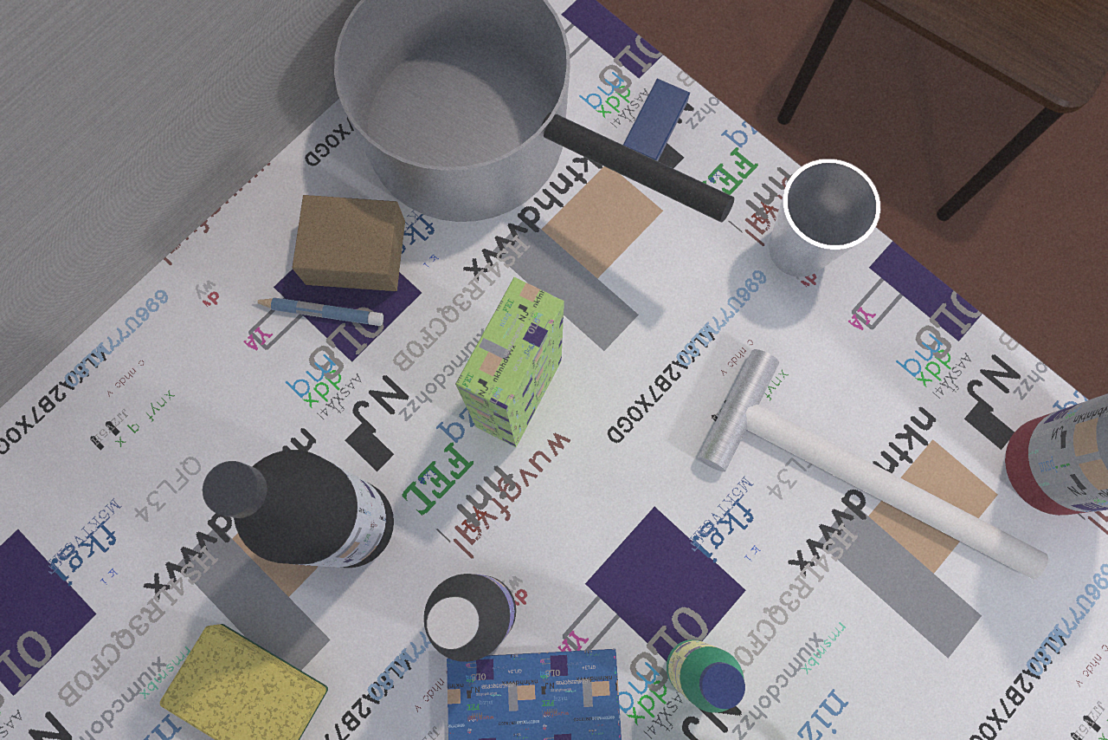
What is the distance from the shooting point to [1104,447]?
65.2 cm

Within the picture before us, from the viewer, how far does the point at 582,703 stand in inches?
29.08

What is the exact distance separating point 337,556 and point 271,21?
43.0 centimetres

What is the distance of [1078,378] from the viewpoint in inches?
68.84

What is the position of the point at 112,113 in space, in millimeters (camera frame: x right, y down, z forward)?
(-326, -189, 660)

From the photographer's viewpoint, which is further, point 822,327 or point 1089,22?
point 1089,22

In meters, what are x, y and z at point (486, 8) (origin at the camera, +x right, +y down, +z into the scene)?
(-0.063, -0.337, 0.835)

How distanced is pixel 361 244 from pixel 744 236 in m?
0.355

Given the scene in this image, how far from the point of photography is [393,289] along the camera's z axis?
827 millimetres

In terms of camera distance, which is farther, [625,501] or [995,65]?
[995,65]

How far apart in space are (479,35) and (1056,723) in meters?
0.804

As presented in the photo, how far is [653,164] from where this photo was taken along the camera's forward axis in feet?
2.354

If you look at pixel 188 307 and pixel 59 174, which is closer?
pixel 59 174

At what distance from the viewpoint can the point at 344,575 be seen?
772 millimetres

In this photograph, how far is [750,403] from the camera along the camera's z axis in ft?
2.564

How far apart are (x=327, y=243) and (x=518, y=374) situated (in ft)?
0.873

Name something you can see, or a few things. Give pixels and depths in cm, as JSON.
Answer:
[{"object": "marker", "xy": [322, 311], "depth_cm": 81.5}, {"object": "box", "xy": [513, 361], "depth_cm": 63.0}]

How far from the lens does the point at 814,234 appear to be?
0.841 m
